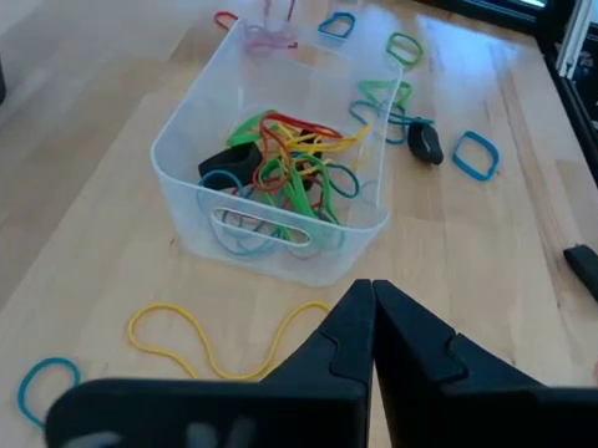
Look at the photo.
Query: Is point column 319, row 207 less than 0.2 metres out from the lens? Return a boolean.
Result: False
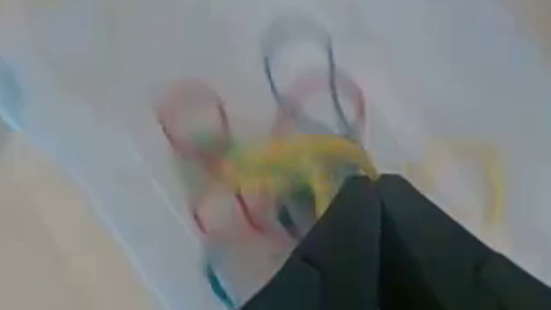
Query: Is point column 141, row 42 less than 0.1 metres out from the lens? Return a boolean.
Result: False
